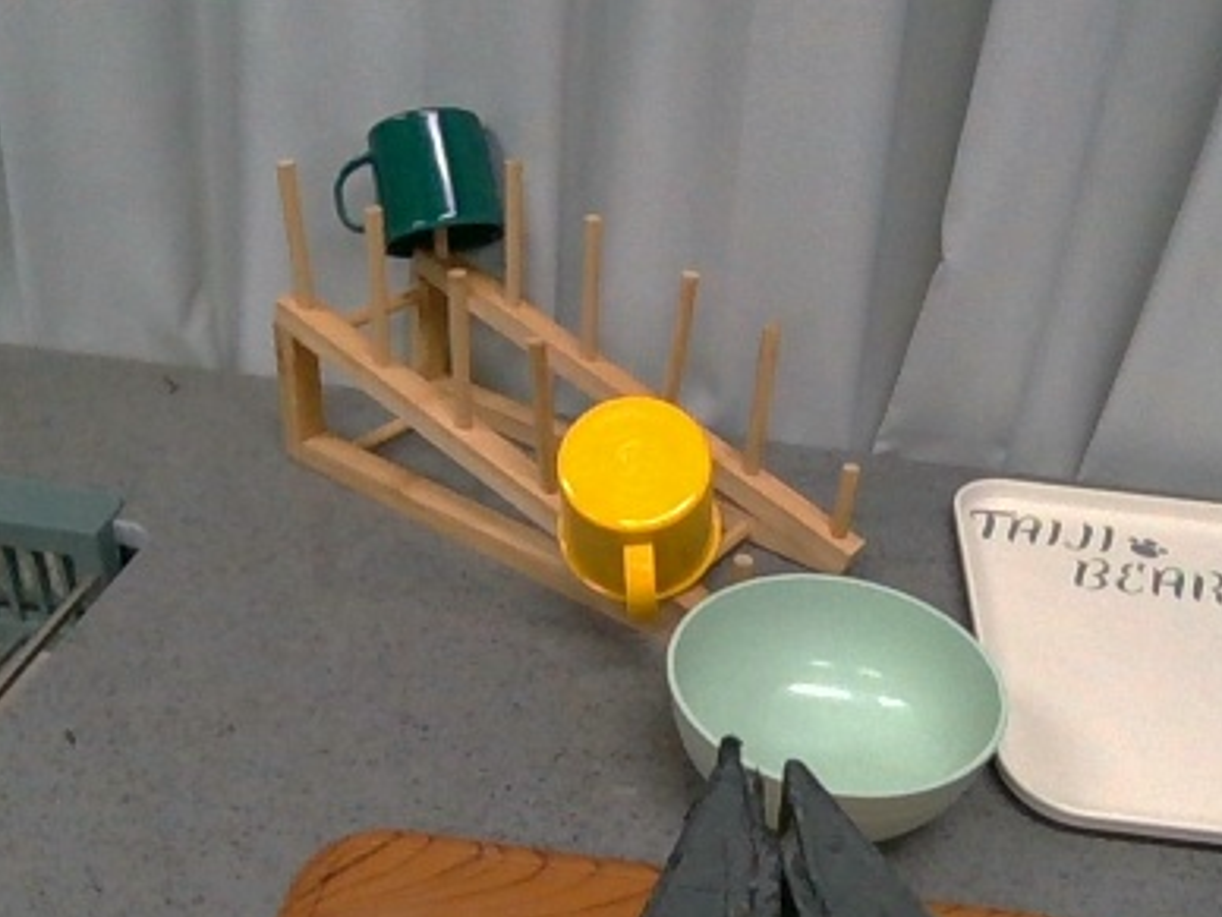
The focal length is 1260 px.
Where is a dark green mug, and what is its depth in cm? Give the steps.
Position in the image: (429, 159)
Opposite edges: (413, 112), (421, 247)
Apparent span = √((421 − 413)² + (247 − 112)²) = 135 px
Physical span ≈ 7.2 cm
Distance from the camera = focal length × physical span ÷ apparent span = 1260 × 7.2 ÷ 135 = 67.2 cm
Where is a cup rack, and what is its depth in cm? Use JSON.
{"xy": [458, 297], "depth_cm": 59.8}
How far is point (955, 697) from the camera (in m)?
0.525
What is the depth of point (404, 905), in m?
0.451
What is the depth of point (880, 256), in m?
0.716
